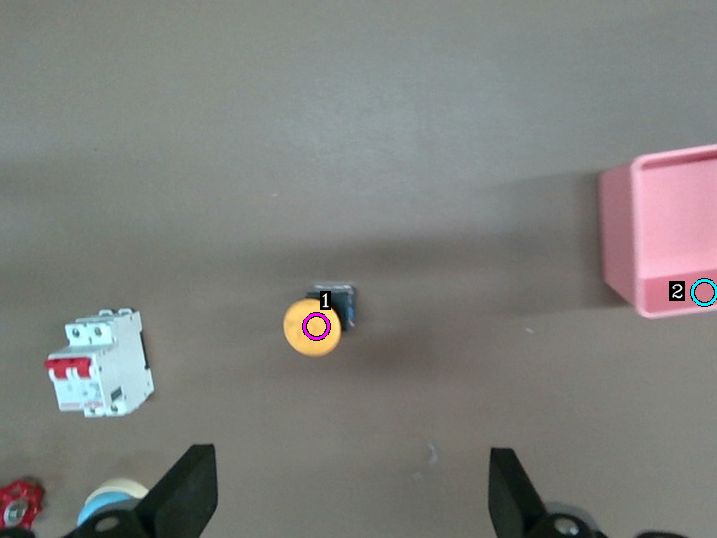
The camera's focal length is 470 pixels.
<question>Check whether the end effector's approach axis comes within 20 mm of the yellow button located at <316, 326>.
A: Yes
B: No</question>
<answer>B: No</answer>
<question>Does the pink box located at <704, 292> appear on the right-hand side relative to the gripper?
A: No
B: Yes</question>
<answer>B: Yes</answer>
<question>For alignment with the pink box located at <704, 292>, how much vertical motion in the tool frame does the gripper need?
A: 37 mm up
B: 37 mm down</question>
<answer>A: 37 mm up</answer>
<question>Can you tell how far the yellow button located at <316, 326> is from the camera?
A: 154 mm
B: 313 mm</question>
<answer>B: 313 mm</answer>
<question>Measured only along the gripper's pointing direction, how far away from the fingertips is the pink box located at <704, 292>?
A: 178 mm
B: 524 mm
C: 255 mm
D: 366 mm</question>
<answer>A: 178 mm</answer>
